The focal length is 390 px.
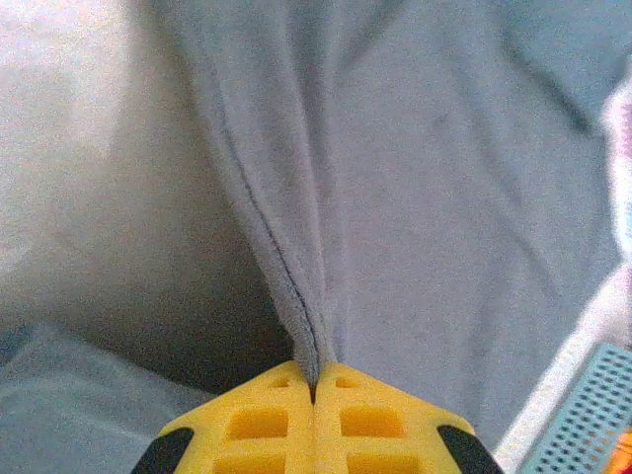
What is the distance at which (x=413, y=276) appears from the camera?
311mm

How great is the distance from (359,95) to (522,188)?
0.723 ft

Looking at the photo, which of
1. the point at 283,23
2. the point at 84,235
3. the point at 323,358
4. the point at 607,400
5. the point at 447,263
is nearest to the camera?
the point at 323,358

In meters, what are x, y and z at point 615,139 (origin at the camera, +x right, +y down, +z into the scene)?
(0.369, -0.119, 0.464)

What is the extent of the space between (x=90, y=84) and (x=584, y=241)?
56.0 centimetres

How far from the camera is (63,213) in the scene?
0.162m

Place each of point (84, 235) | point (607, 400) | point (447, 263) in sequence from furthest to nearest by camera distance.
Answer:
1. point (607, 400)
2. point (447, 263)
3. point (84, 235)

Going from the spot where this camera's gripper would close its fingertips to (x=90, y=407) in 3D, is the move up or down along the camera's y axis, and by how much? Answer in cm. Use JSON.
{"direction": "down", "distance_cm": 4.3}

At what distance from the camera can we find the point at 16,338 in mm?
164

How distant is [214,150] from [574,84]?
13.61 inches

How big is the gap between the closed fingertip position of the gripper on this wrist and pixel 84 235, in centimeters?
13.1

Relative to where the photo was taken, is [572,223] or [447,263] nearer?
[447,263]

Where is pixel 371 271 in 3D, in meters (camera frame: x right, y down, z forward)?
(0.045, 0.024, 0.283)

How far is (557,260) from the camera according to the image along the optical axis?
0.461 m

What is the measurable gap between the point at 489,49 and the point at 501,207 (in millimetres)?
138

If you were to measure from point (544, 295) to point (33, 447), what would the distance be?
505 millimetres

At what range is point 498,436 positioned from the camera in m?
0.513

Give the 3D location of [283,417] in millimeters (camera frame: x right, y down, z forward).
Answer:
(-5, 33, 71)

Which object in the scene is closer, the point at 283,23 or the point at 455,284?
the point at 283,23

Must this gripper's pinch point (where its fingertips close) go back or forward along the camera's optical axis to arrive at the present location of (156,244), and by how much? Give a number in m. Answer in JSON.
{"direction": "forward", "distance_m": 0.096}

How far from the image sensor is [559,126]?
37.3 cm

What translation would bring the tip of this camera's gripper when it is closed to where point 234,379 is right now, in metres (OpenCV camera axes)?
(-0.047, 0.052, 0.145)

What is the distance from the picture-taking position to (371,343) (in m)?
0.307

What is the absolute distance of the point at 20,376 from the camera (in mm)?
163

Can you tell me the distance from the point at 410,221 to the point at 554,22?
0.201m

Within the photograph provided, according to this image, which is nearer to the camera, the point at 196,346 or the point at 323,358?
the point at 323,358

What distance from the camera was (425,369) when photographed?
1.181 ft
